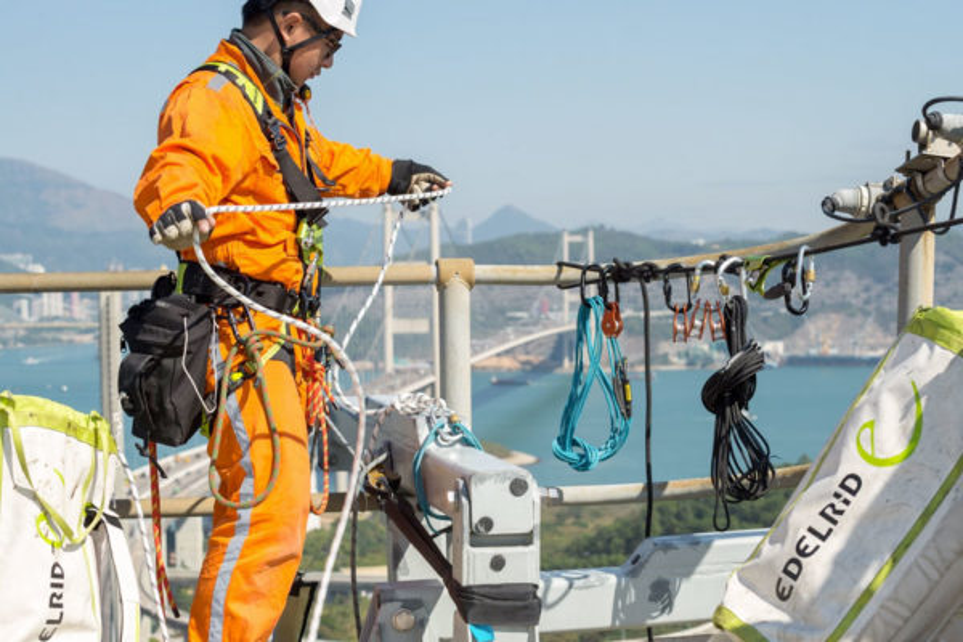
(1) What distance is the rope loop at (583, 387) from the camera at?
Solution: 462 cm
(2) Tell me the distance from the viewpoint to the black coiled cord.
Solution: 425 cm
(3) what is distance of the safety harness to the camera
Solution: 404 cm
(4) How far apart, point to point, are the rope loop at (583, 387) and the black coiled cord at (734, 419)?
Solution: 53 cm
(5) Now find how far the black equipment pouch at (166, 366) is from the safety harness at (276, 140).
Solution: 65 cm
